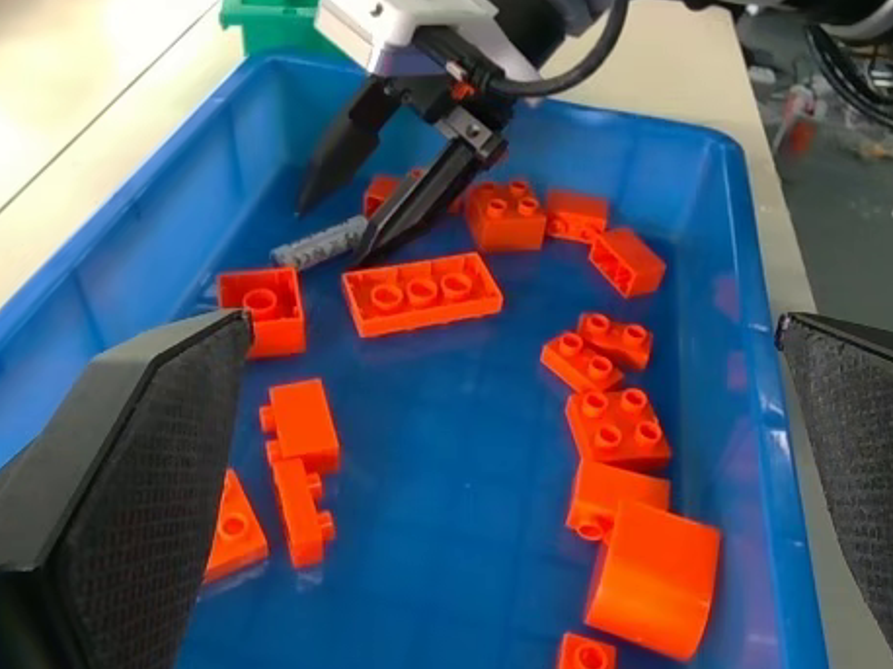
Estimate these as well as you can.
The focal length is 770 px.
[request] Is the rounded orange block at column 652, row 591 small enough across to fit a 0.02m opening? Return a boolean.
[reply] false
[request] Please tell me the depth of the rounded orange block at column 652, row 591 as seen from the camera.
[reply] 0.208m
